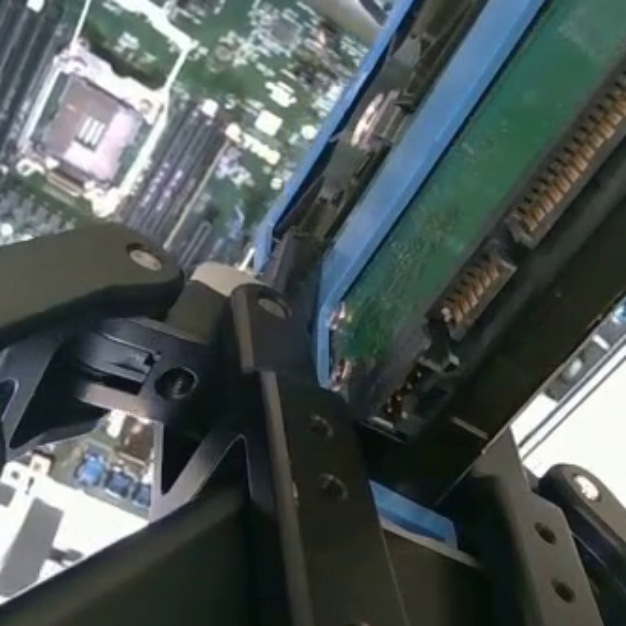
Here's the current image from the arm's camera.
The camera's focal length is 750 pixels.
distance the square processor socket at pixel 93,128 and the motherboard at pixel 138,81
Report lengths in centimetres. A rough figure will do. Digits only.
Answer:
5
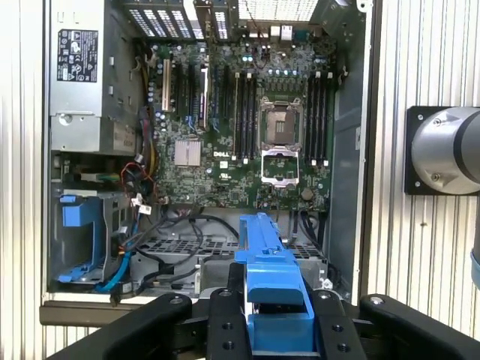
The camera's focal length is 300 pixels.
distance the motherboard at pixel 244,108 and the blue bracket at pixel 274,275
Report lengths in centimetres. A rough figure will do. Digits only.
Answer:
44
